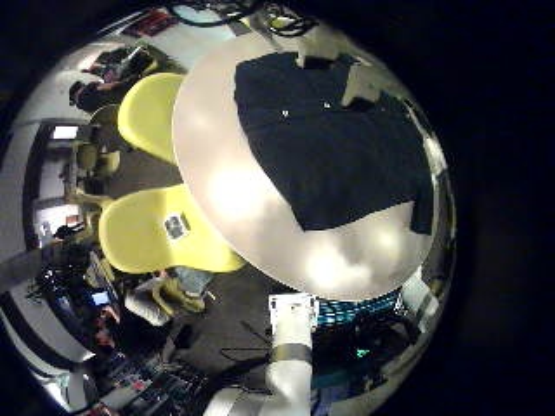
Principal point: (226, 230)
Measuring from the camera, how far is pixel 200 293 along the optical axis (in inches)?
49.10

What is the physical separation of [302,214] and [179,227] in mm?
653

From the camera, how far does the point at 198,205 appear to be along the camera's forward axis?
11.58 inches

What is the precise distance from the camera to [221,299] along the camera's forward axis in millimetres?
1304

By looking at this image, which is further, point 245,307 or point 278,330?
point 245,307

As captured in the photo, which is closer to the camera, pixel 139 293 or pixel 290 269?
pixel 290 269

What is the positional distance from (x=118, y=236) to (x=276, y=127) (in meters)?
0.77

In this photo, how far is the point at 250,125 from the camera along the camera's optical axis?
199mm

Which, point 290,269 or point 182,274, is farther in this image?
point 182,274

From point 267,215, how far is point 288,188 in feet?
0.21

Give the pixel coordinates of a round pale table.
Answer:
[339, 260]

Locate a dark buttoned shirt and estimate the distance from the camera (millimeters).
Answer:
[330,139], 154 millimeters

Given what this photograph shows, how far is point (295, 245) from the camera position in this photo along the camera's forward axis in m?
0.23

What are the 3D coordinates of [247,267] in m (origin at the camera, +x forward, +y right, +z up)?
(1.124, 0.190, -0.332)

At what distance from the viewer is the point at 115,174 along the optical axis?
5.858 ft

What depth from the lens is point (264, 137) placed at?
198 mm

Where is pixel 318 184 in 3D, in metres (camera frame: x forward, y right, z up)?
(0.185, 0.158, 0.079)

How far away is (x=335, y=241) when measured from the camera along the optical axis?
19.5 cm

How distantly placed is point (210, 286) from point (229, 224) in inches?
48.31
